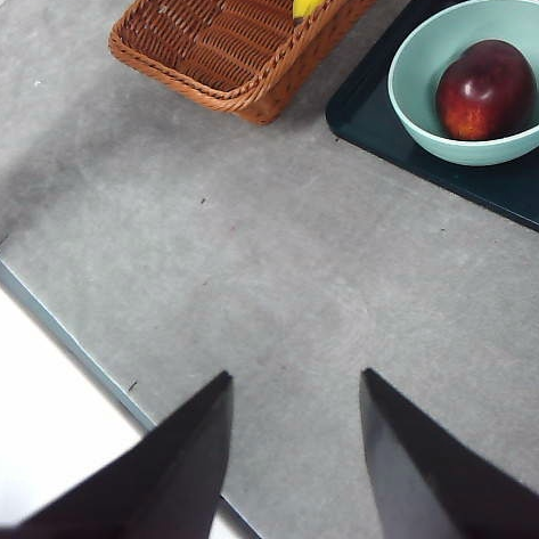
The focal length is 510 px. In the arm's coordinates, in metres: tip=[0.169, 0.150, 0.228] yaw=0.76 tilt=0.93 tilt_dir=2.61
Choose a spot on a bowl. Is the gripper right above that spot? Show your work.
Bowl: pixel (422, 47)
Where the gripper would land: (421, 483)
Offset right in the image ≈ 0.041 m
Offset up in the image ≈ 0.281 m
Image right, in the arm's axes = (cos(yaw), sin(yaw)) = (cos(0.76), sin(0.76)) = (0.725, 0.689)
Image up, in the arm's axes = (-sin(yaw), cos(yaw)) = (-0.689, 0.725)
Move = offset right · image right + offset up · image up = 0.041 · (0.725, 0.689) + 0.281 · (-0.689, 0.725) = (-0.164, 0.232) m
New position = tip + move = (0.169, 0.150) + (-0.164, 0.232) = (0.005, 0.382) m
Distance to move = √((-0.164)² + 0.232²) = 0.284 m
Lined up (within 0.02 m)? 0.284 ≥ 0.02, so no
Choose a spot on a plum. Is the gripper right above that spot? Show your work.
Plum: pixel (487, 88)
Where the gripper would land: (421, 483)
Offset right in the image ≈ 0.075 m
Offset up in the image ≈ 0.218 m
Image right, in the arm's axes = (cos(yaw), sin(yaw)) = (cos(0.76), sin(0.76)) = (0.725, 0.689)
Image up, in the arm's axes = (-sin(yaw), cos(yaw)) = (-0.689, 0.725)
Move = offset right · image right + offset up · image up = 0.075 · (0.725, 0.689) + 0.218 · (-0.689, 0.725) = (-0.096, 0.210) m
New position = tip + move = (0.169, 0.150) + (-0.096, 0.210) = (0.073, 0.360) m
Distance to move = √((-0.096)² + 0.210²) = 0.231 m
Lined up (within 0.02 m)? 0.231 ≥ 0.02, so no
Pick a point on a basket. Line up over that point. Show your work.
Basket: pixel (218, 50)
Where the gripper would land: (421, 483)
Offset right in the image ≈ -0.142 m
Offset up in the image ≈ 0.383 m
Image right, in the arm's axes = (cos(yaw), sin(yaw)) = (cos(0.76), sin(0.76)) = (0.725, 0.689)
Image up, in the arm's axes = (-sin(yaw), cos(yaw)) = (-0.689, 0.725)
Move = offset right · image right + offset up · image up = -0.142 · (0.725, 0.689) + 0.383 · (-0.689, 0.725) = (-0.367, 0.180) m
New position = tip + move = (0.169, 0.150) + (-0.367, 0.180) = (-0.198, 0.330) m
Distance to move = √((-0.367)² + 0.180²) = 0.409 m
Lined up to begin with (within 0.02 m)? 0.409 ≥ 0.02, so no
